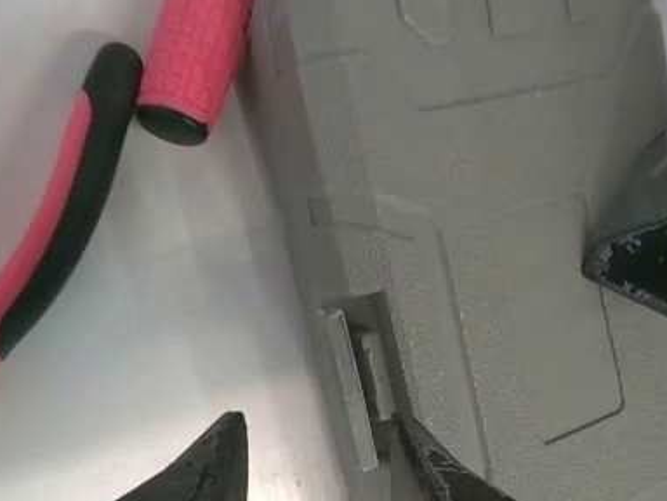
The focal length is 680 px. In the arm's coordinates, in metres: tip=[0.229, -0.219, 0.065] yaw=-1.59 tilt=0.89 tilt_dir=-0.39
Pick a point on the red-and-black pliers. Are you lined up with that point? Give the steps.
Red-and-black pliers: at (21, 279)
Where the gripper would land if it went straight down: (240, 401)
Error right in the image ~ -0.059 m
Error up in the image ~ 0.035 m
Image right, in the arm's axes = (cos(yaw), sin(yaw)) = (cos(-1.59), sin(-1.59)) = (-0.019, -1.000)
Image up, in the arm's axes = (-sin(yaw), cos(yaw)) = (1.000, -0.019)
Move = error right * image right + error up * image up = -0.059 * (-0.019, -1.000) + 0.035 * (1.000, -0.019) = (0.036, 0.058) m
Target = tip + move = (0.229, -0.219) + (0.036, 0.058) = (0.265, -0.161) m
Distance to move = sqrt(0.036**2 + 0.058**2) = 0.068 m
Lined up (within 0.02 m)? 0.068 >= 0.02, so no
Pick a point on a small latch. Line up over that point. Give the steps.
Small latch: at (356, 380)
Where the gripper would land if it went straight down: (240, 401)
Error right in the image ~ 0.023 m
Error up in the image ~ 0.008 m
Image right, in the arm's axes = (cos(yaw), sin(yaw)) = (cos(-1.59), sin(-1.59)) = (-0.019, -1.000)
Image up, in the arm's axes = (-sin(yaw), cos(yaw)) = (1.000, -0.019)
Move = error right * image right + error up * image up = 0.023 * (-0.019, -1.000) + 0.008 * (1.000, -0.019) = (0.008, -0.023) m
Target = tip + move = (0.229, -0.219) + (0.008, -0.023) = (0.237, -0.242) m
Distance to move = sqrt(0.008**2 + (-0.023)**2) = 0.024 m
Lined up before the move (within 0.02 m)? 0.024 >= 0.02, so no
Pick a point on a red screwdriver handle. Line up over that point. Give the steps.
Red screwdriver handle: at (200, 26)
Where the gripper would land if it went straight down: (240, 401)
Error right in the image ~ -0.015 m
Error up in the image ~ 0.099 m
Image right, in the arm's axes = (cos(yaw), sin(yaw)) = (cos(-1.59), sin(-1.59)) = (-0.019, -1.000)
Image up, in the arm's axes = (-sin(yaw), cos(yaw)) = (1.000, -0.019)
Move = error right * image right + error up * image up = -0.015 * (-0.019, -1.000) + 0.099 * (1.000, -0.019) = (0.099, 0.013) m
Target = tip + move = (0.229, -0.219) + (0.099, 0.013) = (0.328, -0.206) m
Distance to move = sqrt(0.099**2 + 0.013**2) = 0.100 m
Lined up before the move (within 0.02 m)? 0.100 >= 0.02, so no
